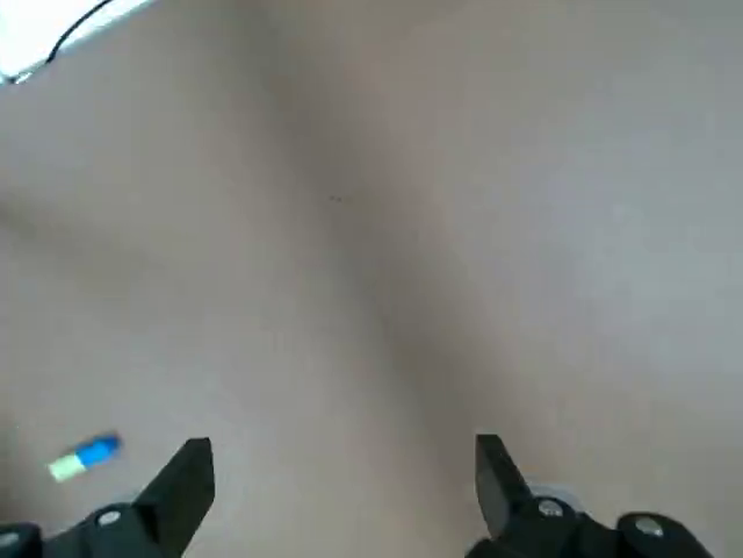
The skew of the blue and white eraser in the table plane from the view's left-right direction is 27 degrees.
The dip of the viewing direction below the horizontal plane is 82 degrees.
